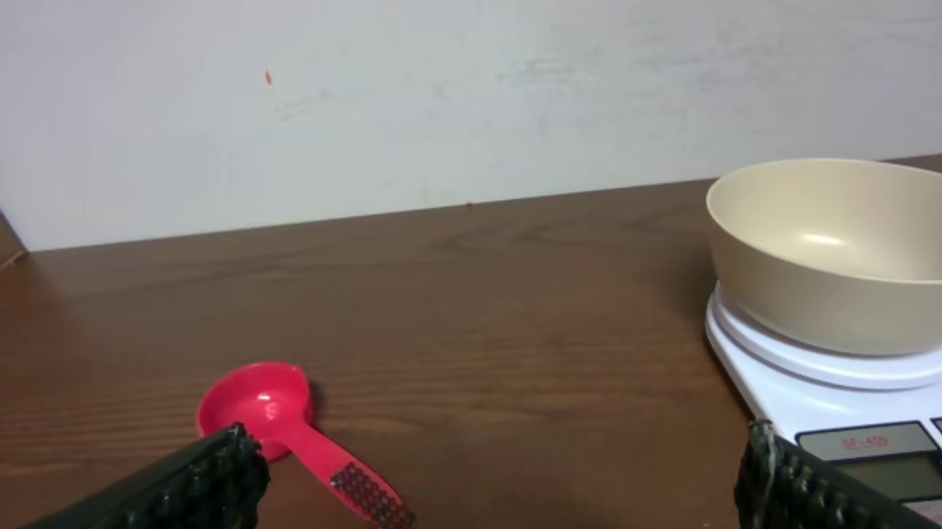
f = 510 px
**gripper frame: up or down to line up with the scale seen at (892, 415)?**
For pointing at the scale seen at (892, 415), the required vertical shift in the gripper's own frame is down.

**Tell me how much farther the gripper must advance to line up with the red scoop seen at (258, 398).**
19.5 cm more.

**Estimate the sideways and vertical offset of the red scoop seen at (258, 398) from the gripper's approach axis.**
Move 16.3 cm to the left and 14.4 cm down.

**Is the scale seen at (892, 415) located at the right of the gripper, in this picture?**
yes

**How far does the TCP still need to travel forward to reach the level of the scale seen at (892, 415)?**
Around 13.8 cm forward.

